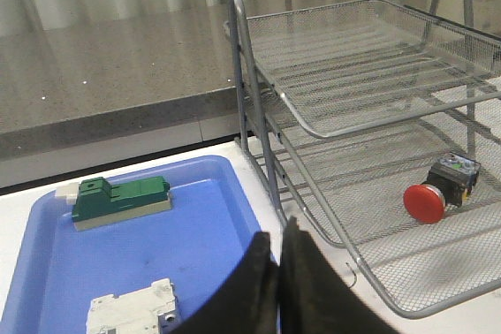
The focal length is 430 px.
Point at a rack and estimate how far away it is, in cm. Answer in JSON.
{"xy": [362, 89], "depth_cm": 48.3}
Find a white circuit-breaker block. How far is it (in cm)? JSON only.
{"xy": [125, 322], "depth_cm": 38.2}
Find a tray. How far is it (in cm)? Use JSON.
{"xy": [364, 64], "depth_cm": 55.0}
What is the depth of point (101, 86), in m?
0.728
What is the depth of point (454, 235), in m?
0.496
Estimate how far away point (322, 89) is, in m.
0.492
